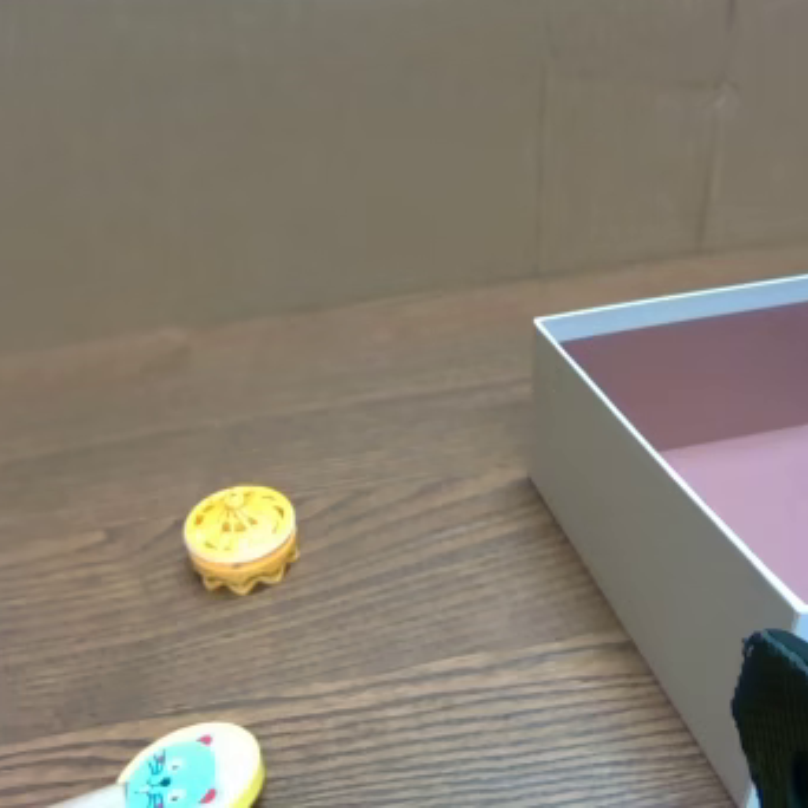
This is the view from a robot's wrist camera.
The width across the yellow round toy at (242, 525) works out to 0.049 m.
